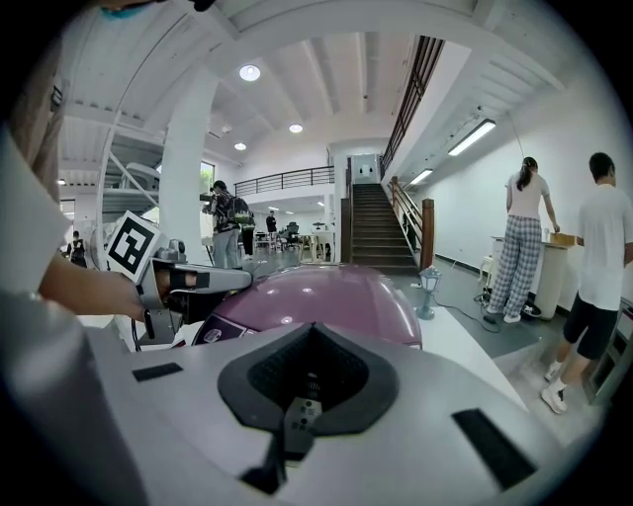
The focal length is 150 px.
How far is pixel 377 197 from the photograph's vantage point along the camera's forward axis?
15.267 ft

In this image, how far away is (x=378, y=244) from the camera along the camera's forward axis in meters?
2.967

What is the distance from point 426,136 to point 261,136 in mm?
7816

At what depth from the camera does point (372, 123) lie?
5.246 meters

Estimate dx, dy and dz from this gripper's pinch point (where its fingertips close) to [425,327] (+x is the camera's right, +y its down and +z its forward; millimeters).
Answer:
(377, 209, 299)

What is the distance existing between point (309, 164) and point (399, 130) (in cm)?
451.3

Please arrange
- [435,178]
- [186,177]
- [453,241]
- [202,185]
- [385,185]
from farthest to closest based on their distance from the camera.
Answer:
[202,185], [385,185], [435,178], [453,241], [186,177]

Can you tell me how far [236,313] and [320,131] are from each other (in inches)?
320.80

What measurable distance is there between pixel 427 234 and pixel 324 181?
567.5 cm

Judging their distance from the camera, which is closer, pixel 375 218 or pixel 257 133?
pixel 375 218

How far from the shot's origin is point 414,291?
1.714 meters

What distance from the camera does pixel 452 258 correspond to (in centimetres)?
285.1

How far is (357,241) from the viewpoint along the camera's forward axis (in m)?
3.154

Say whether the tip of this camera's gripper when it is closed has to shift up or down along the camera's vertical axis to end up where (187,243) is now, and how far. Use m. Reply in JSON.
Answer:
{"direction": "up", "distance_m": 0.102}

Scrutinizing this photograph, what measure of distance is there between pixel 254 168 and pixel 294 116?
3324 mm

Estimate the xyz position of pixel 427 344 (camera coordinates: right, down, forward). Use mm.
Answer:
(325, 275, 332)

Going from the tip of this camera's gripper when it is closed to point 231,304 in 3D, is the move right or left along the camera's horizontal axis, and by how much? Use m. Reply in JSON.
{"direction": "left", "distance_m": 0.098}

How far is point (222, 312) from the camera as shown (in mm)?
153

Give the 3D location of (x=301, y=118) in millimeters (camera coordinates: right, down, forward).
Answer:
(-702, -6162, 5591)

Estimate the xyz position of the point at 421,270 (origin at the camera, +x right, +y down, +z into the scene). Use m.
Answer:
(1.752, 0.332, 2.170)

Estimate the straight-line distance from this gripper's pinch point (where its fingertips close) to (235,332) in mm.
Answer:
81

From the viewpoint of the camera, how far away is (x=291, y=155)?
6591mm

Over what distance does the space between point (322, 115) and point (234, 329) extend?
8382 mm

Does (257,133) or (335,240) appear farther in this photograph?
(257,133)

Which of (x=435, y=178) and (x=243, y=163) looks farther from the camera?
(x=243, y=163)

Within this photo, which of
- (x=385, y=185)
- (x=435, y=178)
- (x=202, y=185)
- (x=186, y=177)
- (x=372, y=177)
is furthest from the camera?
(x=372, y=177)

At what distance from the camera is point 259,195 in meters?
7.156
